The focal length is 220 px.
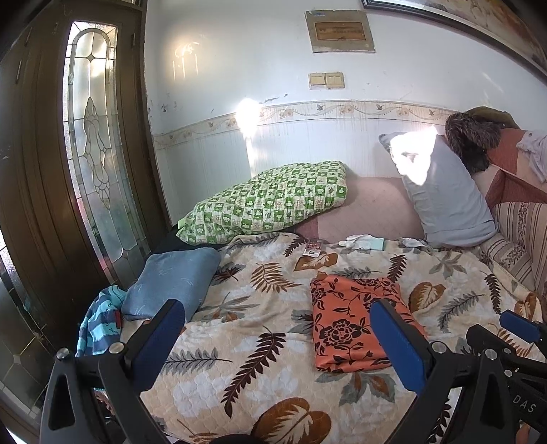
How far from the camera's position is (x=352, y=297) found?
46.5 centimetres

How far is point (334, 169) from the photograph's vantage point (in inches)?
34.12

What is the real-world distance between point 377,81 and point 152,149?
1294mm

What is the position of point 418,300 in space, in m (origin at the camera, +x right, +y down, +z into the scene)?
(0.399, 0.208, 0.479)

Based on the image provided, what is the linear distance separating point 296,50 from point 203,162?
2.701ft

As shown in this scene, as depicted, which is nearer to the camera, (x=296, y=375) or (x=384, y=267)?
(x=296, y=375)

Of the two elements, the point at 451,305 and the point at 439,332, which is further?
the point at 451,305

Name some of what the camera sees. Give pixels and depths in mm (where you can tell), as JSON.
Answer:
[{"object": "glass panel", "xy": [94, 171]}, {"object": "striped sofa cushion", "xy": [527, 235]}, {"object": "leaf-patterned bedspread", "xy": [262, 299], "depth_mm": 566}, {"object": "striped teal garment", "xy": [98, 321], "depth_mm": 392}, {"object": "green checked pillow", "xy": [269, 203], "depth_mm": 797}, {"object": "blue pillow", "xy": [173, 282], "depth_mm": 572}]

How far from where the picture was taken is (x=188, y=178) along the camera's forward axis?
127.5 centimetres

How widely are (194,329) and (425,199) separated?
0.852 metres

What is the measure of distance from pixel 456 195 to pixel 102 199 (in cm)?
155.6

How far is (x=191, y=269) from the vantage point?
0.627 meters

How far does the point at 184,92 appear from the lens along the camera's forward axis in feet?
3.497

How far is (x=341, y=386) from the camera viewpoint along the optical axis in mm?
301

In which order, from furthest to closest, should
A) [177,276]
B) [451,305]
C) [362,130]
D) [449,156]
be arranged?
[362,130]
[449,156]
[177,276]
[451,305]

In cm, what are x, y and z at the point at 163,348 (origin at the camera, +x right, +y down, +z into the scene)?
(-5.2, 5.8, 8.0)

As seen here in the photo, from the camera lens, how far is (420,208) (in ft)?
2.239

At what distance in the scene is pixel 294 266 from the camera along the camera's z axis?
2.323 ft
